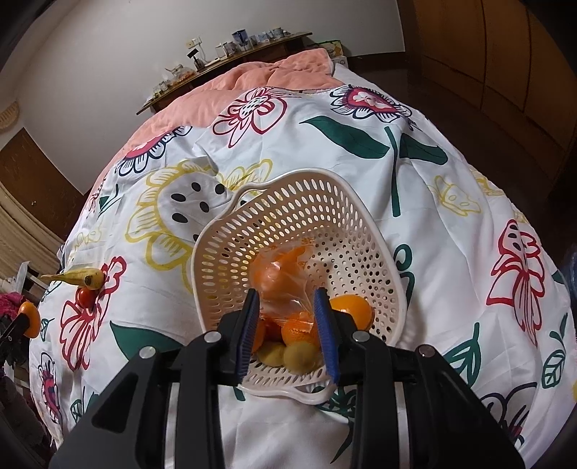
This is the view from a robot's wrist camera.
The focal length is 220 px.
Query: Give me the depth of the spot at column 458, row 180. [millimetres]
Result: The camera is 245 millimeters from the spot at column 458, row 180.
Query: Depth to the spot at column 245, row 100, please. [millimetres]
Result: The depth is 444 millimeters.
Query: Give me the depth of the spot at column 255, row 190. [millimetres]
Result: The camera is 195 millimeters from the spot at column 255, row 190.
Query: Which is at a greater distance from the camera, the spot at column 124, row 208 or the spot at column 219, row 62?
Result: The spot at column 219, row 62 lies farther out.
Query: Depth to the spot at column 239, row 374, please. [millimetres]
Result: Around 63 millimeters.
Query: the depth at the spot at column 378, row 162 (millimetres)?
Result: 246 millimeters from the camera.
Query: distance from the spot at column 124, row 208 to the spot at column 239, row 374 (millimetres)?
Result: They're about 316 millimeters apart.
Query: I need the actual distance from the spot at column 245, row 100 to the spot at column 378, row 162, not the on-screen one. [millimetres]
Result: Roughly 369 millimeters in a straight line.
